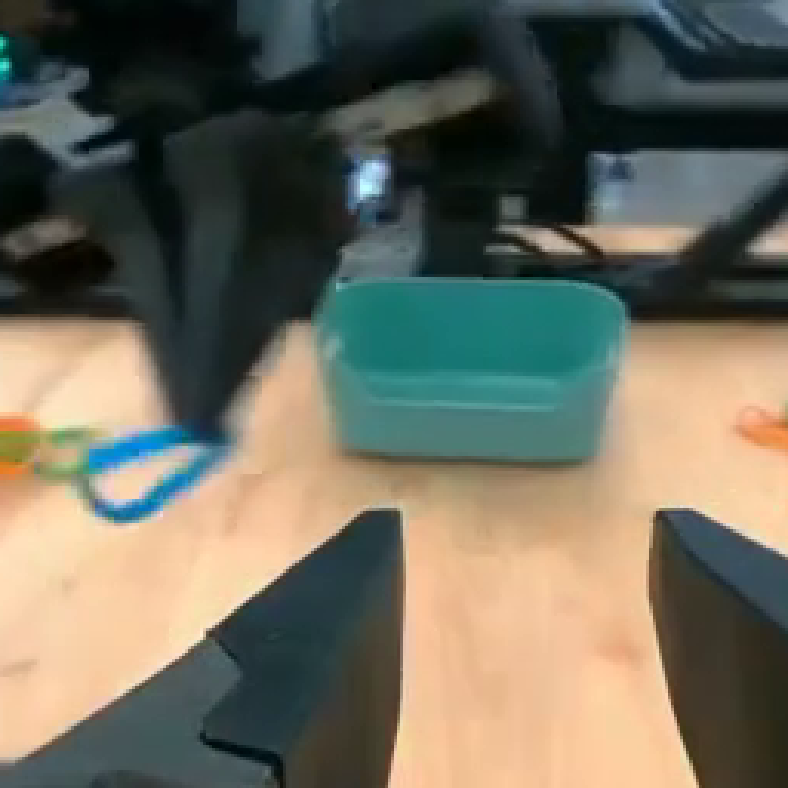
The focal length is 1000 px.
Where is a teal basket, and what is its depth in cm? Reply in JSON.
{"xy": [472, 361], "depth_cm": 56.2}
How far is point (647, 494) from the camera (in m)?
0.48
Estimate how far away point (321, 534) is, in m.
0.45
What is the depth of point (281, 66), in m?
0.26
